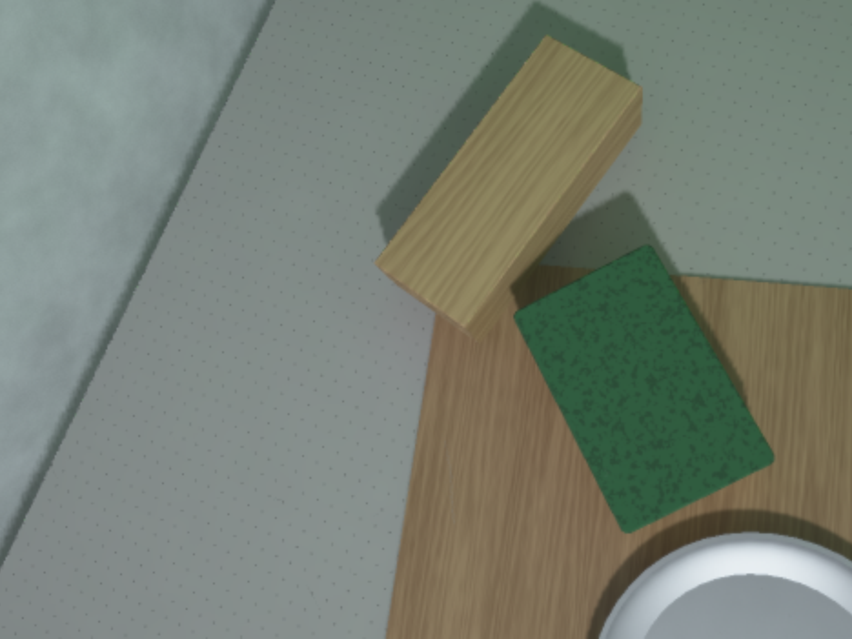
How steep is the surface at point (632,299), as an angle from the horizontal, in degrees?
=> 0
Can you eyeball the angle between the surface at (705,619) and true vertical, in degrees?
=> 90
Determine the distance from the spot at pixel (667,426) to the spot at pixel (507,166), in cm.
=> 13.8
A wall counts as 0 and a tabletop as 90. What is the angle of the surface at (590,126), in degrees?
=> 90
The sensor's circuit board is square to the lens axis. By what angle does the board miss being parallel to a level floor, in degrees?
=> 20
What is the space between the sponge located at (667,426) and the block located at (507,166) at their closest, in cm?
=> 1.4
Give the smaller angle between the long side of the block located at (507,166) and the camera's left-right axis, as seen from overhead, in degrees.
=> 52
